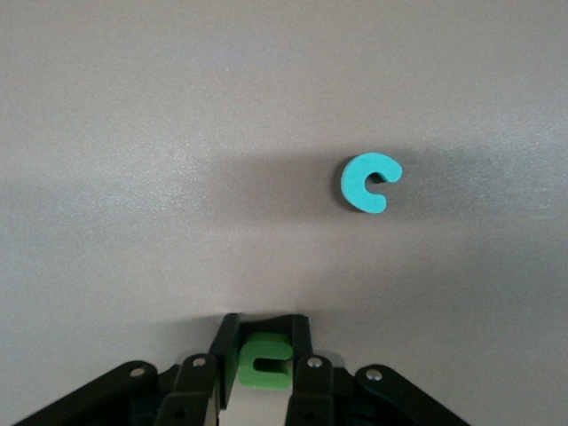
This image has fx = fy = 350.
**Question:** How far away does the green letter @ 265,362 sit from the point where this was shot, in inches?
**Answer:** 6.0

**Question:** depth from camera for pixel 323,38
Use inches.
**Answer:** 5.7

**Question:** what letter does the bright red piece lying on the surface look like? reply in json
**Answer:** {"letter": "c", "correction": "the piece lying on the surface is light blue, not red"}

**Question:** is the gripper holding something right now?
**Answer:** yes, it has a green piece between its fingers.

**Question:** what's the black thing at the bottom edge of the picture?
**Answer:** a robot gripper

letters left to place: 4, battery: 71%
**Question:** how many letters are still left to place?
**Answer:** there are 4 letters left to place.

